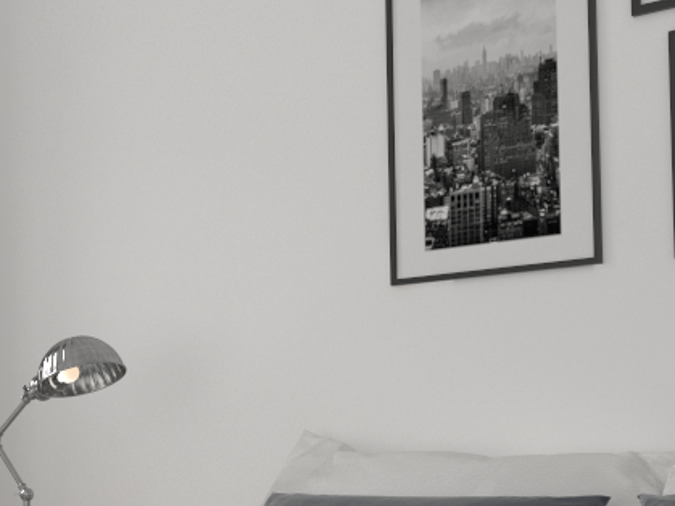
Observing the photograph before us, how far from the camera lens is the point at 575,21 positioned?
333cm

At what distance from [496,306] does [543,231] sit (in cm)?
20

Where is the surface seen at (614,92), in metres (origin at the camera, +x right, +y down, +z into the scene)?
(0.60, -0.35, 3.27)

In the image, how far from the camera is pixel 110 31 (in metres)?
4.21

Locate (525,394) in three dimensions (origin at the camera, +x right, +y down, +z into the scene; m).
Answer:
(0.43, 0.32, 3.30)

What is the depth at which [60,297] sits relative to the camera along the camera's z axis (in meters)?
4.23

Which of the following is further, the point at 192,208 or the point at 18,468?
the point at 18,468

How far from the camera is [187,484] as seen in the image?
152 inches

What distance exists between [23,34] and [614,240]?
2098 millimetres

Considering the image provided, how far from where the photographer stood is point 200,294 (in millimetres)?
3906

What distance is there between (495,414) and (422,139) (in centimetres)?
69

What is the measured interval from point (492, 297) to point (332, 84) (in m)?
0.73

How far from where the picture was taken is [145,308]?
4020 mm

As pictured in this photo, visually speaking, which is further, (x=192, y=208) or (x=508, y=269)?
(x=192, y=208)

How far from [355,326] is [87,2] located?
4.58 ft

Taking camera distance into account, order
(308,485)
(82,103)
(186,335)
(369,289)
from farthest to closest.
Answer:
(82,103)
(186,335)
(369,289)
(308,485)

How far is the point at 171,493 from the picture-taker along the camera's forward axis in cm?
389

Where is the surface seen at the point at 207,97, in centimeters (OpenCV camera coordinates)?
(-36, -42, 397)

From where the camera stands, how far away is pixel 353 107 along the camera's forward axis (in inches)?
145

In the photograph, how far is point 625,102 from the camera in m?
3.25

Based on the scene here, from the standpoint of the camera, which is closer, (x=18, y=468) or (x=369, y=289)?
(x=369, y=289)

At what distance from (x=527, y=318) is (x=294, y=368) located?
673 millimetres

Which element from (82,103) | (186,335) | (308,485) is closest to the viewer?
(308,485)
